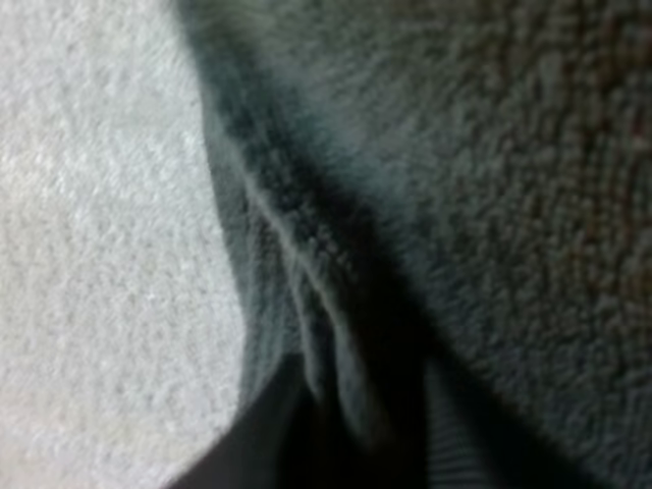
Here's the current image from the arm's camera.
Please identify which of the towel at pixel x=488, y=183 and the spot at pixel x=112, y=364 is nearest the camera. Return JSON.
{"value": "towel at pixel x=488, y=183"}
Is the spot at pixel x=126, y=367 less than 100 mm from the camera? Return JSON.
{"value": false}
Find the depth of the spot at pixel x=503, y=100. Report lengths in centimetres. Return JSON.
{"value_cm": 10.8}
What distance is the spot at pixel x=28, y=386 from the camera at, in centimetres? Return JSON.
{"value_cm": 21.9}
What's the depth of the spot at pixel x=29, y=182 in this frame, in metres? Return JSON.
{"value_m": 0.185}
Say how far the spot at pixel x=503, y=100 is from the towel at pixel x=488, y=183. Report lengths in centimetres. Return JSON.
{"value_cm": 1.5}
